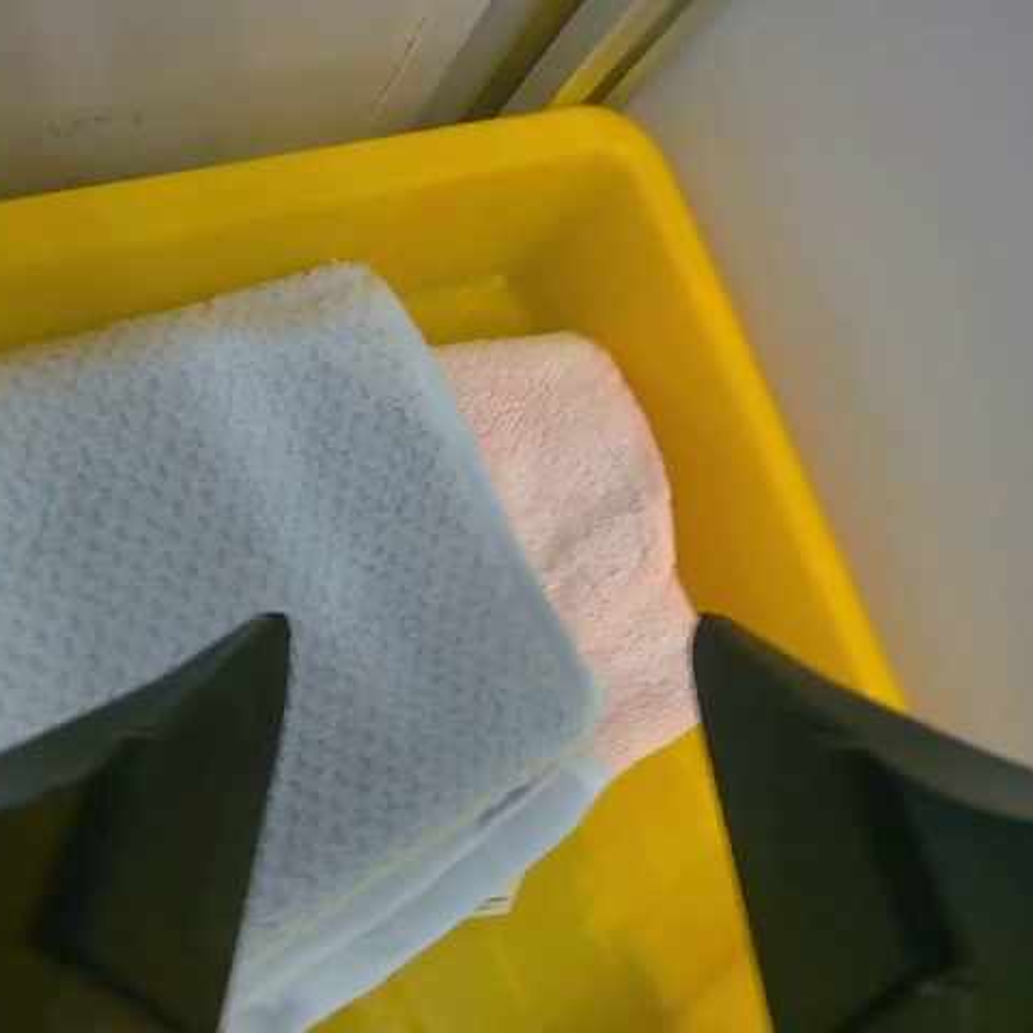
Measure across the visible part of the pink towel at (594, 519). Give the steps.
Physical size ~ 10.7 cm
Opposite edges: (521, 337), (680, 732)
Apparent size = sqrt((680 - 521)**2 + (732 - 337)**2) = 426 px
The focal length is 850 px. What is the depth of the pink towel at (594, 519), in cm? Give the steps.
Distance = focal length * physical size / apparent size = 850 * 10.7 / 426 = 21.3 cm
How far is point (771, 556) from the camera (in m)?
0.214
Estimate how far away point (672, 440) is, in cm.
22.3
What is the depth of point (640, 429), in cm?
21.0
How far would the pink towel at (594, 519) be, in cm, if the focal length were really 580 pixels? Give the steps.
Distance = focal length * physical size / apparent size = 580 * 10.7 / 426 = 14.6 cm
